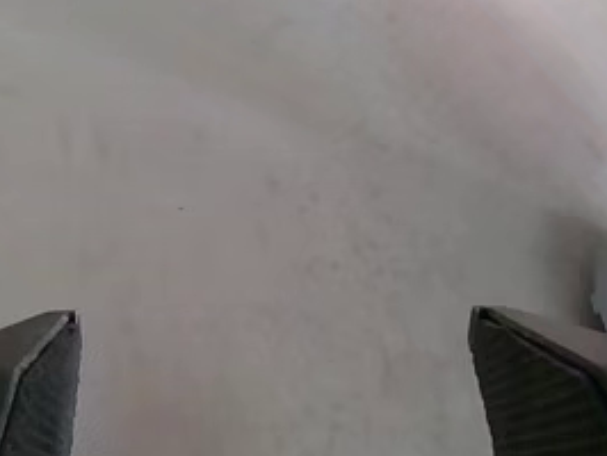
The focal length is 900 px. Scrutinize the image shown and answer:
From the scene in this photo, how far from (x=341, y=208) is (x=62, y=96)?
6.3 cm

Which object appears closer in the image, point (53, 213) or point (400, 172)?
point (53, 213)

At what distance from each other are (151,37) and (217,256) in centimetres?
5.9

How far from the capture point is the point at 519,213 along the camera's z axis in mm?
237

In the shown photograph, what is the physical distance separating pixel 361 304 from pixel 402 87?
8.6 centimetres

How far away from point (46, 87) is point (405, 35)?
12.8 cm

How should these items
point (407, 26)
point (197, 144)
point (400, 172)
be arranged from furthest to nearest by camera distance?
point (407, 26)
point (400, 172)
point (197, 144)

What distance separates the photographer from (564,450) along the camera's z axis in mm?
84

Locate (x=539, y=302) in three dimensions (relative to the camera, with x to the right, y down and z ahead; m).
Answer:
(0.054, 0.018, 0.216)

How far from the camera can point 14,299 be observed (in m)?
0.126

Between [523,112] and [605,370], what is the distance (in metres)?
0.199

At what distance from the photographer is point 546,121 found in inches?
10.91

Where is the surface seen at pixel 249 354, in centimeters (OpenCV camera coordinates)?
(-0.9, 2.1, 14.8)

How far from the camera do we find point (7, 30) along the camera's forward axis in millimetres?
166

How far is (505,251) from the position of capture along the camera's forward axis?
0.726 ft

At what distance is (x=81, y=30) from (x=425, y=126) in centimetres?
9.5

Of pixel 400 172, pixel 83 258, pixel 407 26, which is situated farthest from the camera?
pixel 407 26

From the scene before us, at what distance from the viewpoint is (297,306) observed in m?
0.162

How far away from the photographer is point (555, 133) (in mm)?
276

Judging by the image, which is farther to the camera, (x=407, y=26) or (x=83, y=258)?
(x=407, y=26)

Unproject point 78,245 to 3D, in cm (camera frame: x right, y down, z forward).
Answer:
(-3.6, 0.3, 14.1)

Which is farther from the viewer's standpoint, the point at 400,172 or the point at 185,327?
the point at 400,172

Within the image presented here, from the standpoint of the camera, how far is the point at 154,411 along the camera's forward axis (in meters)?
0.129
